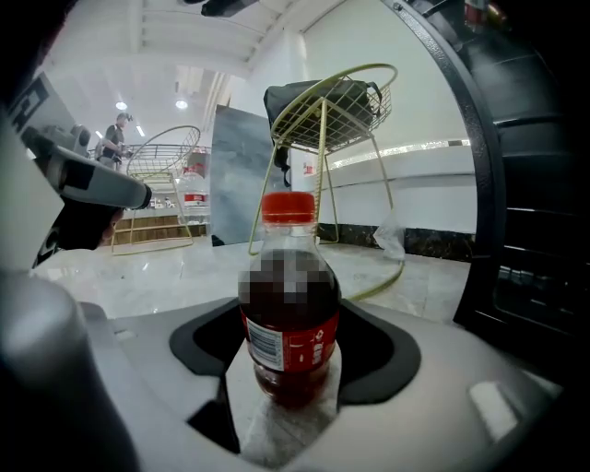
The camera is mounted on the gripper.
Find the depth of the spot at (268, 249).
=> Around 93 millimetres
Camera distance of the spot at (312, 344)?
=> Around 76 millimetres
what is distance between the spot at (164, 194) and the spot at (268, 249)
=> Around 1651 millimetres
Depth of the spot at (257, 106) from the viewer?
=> Around 1345 millimetres
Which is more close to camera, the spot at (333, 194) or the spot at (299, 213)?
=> The spot at (299, 213)
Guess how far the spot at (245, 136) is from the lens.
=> Around 704 millimetres
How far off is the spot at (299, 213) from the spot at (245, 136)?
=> Around 874 millimetres
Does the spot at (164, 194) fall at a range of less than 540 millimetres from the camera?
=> No
